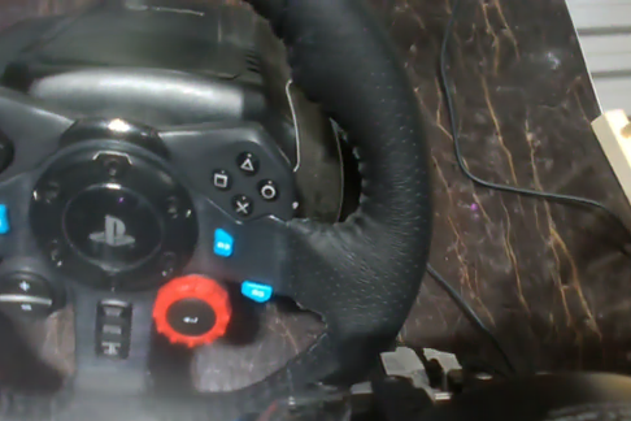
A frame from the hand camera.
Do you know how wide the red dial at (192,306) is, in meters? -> 0.035 m
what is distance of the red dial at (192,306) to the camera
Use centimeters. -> 26.9 cm
